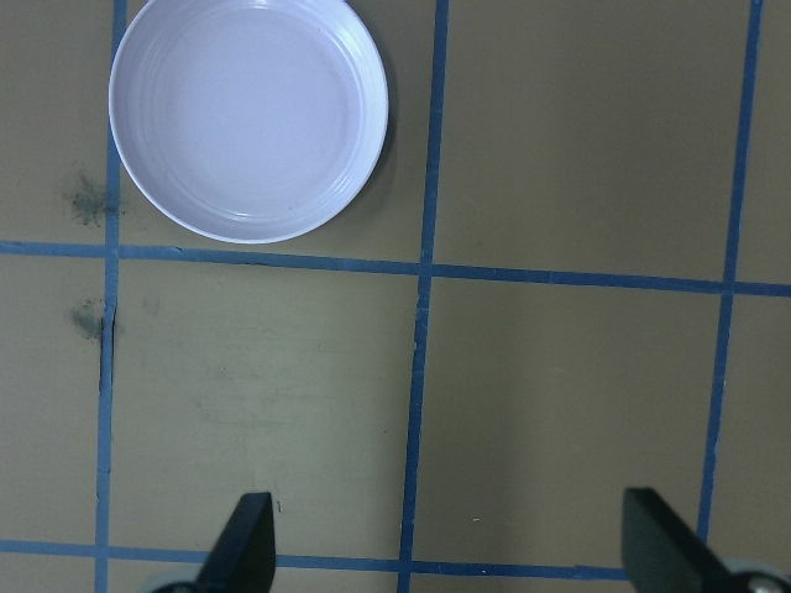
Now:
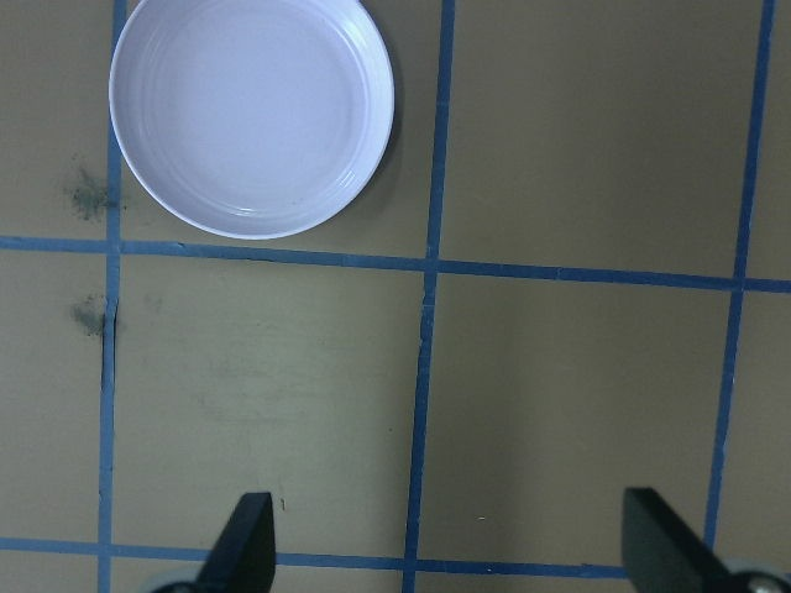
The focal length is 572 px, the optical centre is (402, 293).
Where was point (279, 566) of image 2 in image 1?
[278, 567]
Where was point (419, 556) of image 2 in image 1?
[414, 558]
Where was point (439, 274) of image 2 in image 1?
[433, 278]
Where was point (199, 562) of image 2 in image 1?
[197, 564]
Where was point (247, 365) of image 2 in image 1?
[244, 367]
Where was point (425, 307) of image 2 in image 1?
[420, 310]
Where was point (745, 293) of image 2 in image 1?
[735, 296]
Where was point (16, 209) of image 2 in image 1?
[16, 214]
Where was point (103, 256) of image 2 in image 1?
[102, 260]
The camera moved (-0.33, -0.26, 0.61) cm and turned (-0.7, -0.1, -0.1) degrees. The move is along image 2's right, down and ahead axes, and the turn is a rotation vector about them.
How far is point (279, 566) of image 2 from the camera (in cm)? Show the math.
In image 1: (278, 567)
Lens distortion: small
Corrected for the turn = (278, 567) rotated by (0.7, 0.1, 0.1) degrees = (279, 558)
Disparity in y = 558 - 566 = -8 px, too small to triangulate
Estimated depth: about 45.0 cm
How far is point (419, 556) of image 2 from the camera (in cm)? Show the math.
In image 1: (414, 558)
Lens distortion: small
Corrected for the turn = (414, 558) rotated by (0.7, 0.1, 0.1) degrees = (414, 550)
Disparity in y = 550 - 556 = -6 px, too small to triangulate
Estimated depth: about 45.2 cm
